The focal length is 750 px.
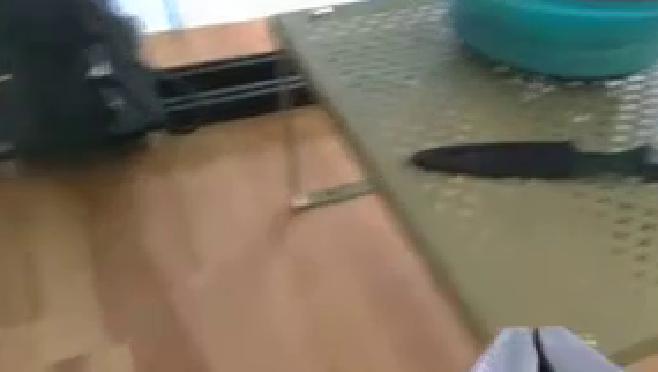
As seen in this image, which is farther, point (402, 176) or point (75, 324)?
point (75, 324)

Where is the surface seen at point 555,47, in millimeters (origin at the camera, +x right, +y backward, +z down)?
(120, -386, -74)

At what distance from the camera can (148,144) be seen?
65.4cm

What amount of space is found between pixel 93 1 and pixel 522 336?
22.38 inches

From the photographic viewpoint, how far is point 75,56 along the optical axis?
0.62 meters

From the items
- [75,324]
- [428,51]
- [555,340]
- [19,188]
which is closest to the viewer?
[555,340]

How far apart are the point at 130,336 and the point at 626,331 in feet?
1.05

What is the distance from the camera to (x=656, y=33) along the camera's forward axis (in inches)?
14.94

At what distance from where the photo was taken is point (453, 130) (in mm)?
383

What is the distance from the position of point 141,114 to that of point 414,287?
0.920 feet

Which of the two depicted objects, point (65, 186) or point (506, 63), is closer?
point (506, 63)

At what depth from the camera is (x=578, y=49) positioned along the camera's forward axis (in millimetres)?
384

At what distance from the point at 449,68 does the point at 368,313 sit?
16.8 centimetres

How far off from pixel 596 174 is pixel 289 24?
0.733 feet

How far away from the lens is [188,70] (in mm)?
725

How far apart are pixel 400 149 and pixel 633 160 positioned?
11.6 centimetres

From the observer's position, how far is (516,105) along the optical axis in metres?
0.40

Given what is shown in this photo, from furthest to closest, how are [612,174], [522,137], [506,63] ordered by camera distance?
[506,63], [522,137], [612,174]

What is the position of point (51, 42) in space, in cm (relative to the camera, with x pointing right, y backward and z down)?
(-20.2, -61.2, -10.6)

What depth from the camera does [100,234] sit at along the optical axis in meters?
0.57

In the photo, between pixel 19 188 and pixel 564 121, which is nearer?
pixel 564 121

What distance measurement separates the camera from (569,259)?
12.03 inches

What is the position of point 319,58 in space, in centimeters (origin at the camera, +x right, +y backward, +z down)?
(-0.3, -44.7, -7.4)
